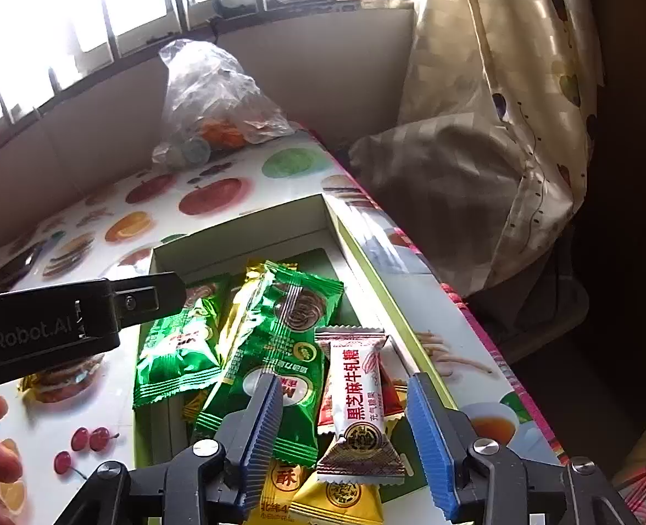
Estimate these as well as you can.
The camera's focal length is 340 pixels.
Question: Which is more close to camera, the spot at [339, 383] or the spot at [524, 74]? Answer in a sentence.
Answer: The spot at [339, 383] is nearer.

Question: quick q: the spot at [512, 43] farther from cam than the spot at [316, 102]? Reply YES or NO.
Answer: NO

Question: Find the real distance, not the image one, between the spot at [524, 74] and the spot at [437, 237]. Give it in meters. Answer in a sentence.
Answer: It's about 0.316 metres.

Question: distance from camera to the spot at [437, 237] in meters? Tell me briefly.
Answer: 0.548 metres or so.

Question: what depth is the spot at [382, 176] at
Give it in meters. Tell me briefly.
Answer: Roughly 0.595 metres.

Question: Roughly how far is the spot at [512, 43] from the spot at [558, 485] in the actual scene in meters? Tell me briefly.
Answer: ~0.566 metres

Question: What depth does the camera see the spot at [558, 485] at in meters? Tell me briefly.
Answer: Roughly 0.054 metres.

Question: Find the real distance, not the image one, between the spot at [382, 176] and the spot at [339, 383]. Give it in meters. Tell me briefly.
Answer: Close to 0.516 metres.

